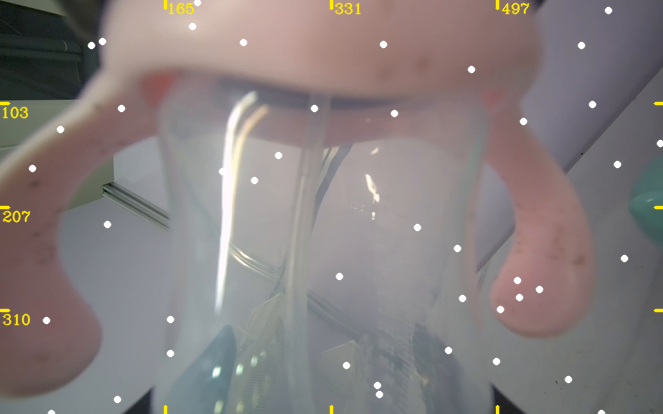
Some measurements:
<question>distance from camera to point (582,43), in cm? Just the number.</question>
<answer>35.4</answer>
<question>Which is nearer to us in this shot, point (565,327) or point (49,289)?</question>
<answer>point (49,289)</answer>
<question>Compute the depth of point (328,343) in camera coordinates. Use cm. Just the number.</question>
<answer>19.2</answer>
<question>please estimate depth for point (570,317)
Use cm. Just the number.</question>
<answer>7.6</answer>
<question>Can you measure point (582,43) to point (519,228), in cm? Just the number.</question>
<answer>48.1</answer>
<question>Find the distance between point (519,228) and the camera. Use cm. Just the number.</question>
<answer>8.4</answer>
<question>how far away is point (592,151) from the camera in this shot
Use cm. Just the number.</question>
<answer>36.1</answer>
